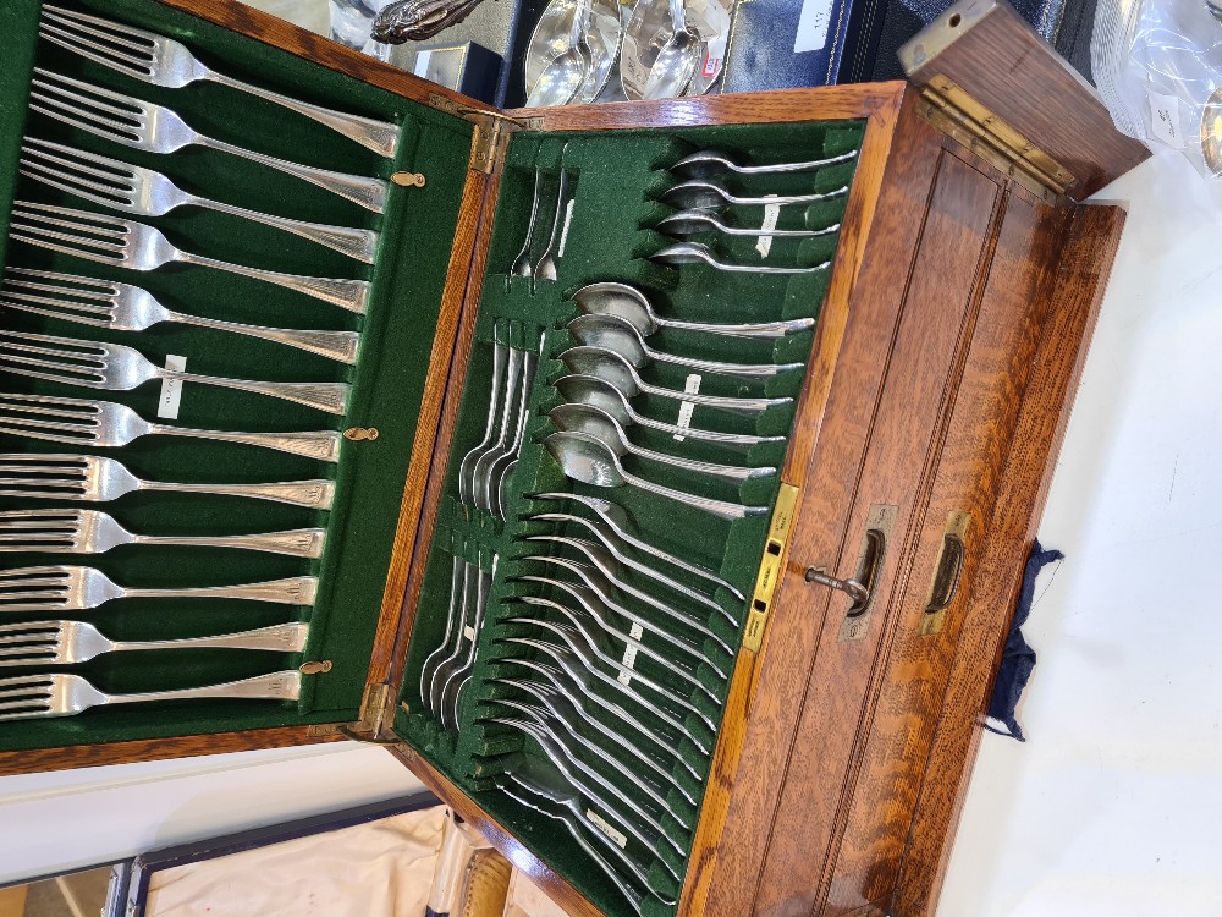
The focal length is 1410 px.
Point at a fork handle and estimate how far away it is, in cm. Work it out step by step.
Pixel: (232, 641)
Opposite edges: (110, 648), (308, 633)
Size in pixels = sqrt((308 - 110)^2 + (648 - 633)^2) = 199 px
True size ≈ 11.9 cm
Distance from the camera = focal length * true size / size in pixels = 1410 * 11.9 / 199 = 84.3 cm
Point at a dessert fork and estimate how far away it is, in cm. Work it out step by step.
Pixel: (171, 133)
Opposite edges: (32, 89), (384, 197)
Size in pixels = sqrt((384 - 32)^2 + (197 - 89)^2) = 368 px
True size ≈ 19.5 cm
Distance from the camera = focal length * true size / size in pixels = 1410 * 19.5 / 368 = 74.7 cm
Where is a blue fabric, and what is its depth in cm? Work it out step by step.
Pixel: (1019, 651)
Opposite edges: (1000, 734), (1039, 541)
Size in pixels = sqrt((1039 - 1000)^2 + (734 - 541)^2) = 197 px
True size ≈ 10.3 cm
Distance from the camera = focal length * true size / size in pixels = 1410 * 10.3 / 197 = 73.7 cm
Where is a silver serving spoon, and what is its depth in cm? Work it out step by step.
Pixel: (654, 323)
Opposite edges: (573, 298), (813, 325)
Size in pixels = sqrt((813 - 573)^2 + (325 - 298)^2) = 242 px
True size ≈ 13.2 cm
Distance from the camera = focal length * true size / size in pixels = 1410 * 13.2 / 242 = 76.9 cm
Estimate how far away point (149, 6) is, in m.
0.72
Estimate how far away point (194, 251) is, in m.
0.79
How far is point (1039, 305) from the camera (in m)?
0.72
